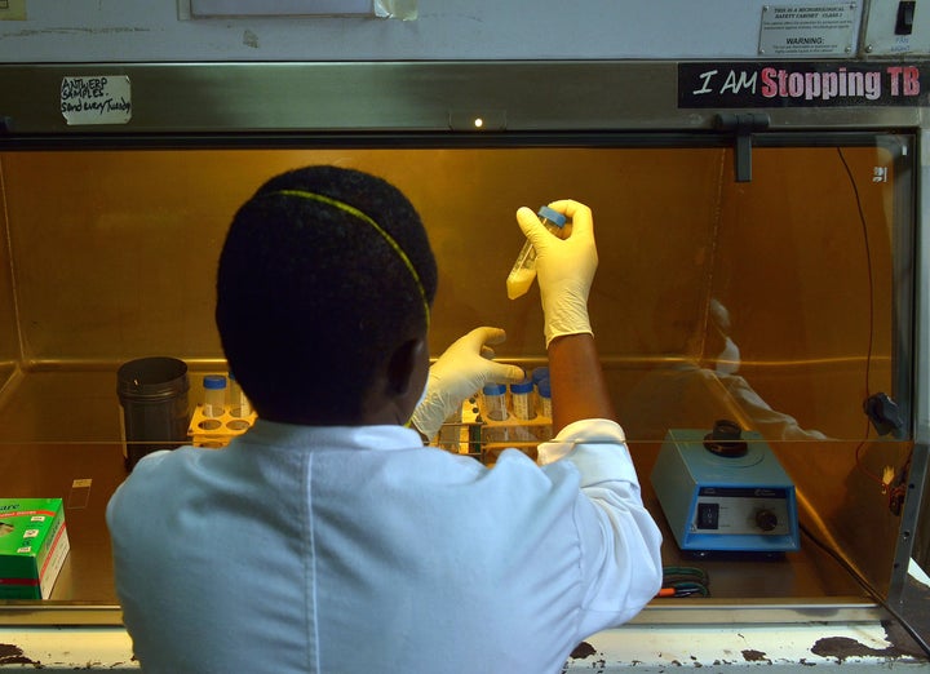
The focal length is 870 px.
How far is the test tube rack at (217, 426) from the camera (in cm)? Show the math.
Endpoints: (190, 419), (252, 426)
Actual size: about 11.1 cm
Apparent size = sqrt((252 - 190)^2 + (426 - 419)^2) = 62 px
Depth = focal length * actual size / apparent size = 870 * 11.1 / 62 = 155.8 cm
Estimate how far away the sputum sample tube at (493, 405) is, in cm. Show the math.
Endpoints: (494, 384), (496, 421)
Actual size: about 6.5 cm
Apparent size = sqrt((496 - 494)^2 + (421 - 384)^2) = 37 px
Depth = focal length * actual size / apparent size = 870 * 6.5 / 37 = 152.8 cm
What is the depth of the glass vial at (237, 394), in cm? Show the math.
Endpoints: (228, 374), (246, 418)
Actual size: about 8.5 cm
Apparent size = sqrt((246 - 228)^2 + (418 - 374)^2) = 48 px
Depth = focal length * actual size / apparent size = 870 * 8.5 / 48 = 154.1 cm
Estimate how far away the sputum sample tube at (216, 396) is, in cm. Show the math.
Endpoints: (214, 374), (214, 418)
Actual size: about 8.0 cm
Apparent size = 418 - 374 = 44 px
Depth = focal length * actual size / apparent size = 870 * 8.0 / 44 = 158.2 cm
